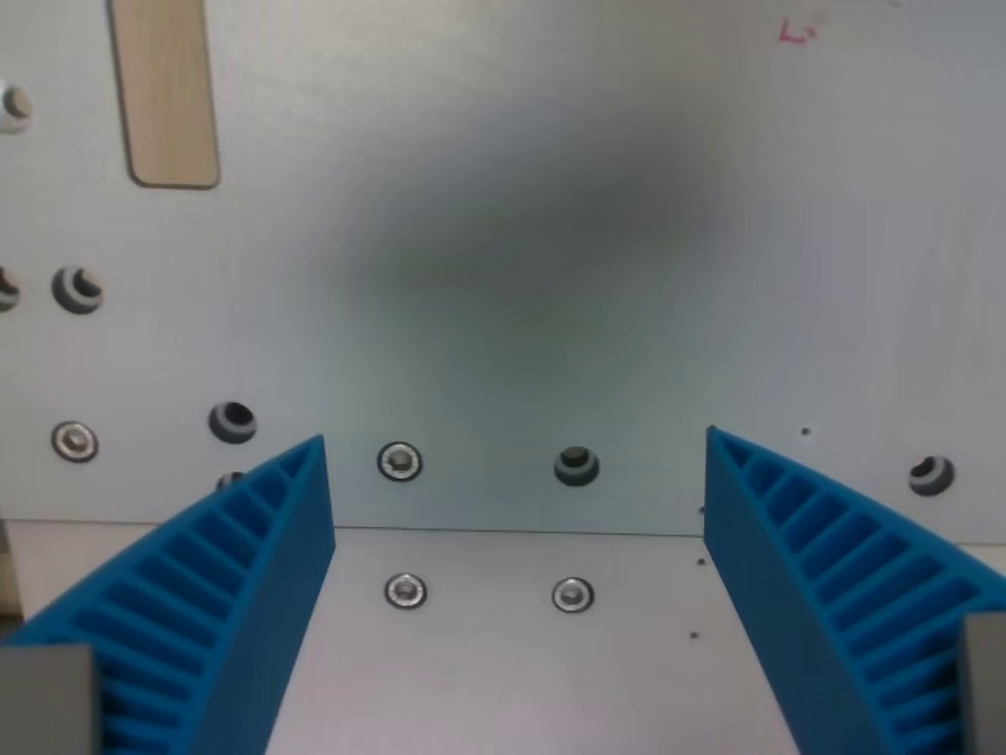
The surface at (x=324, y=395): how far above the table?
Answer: 0.0 cm
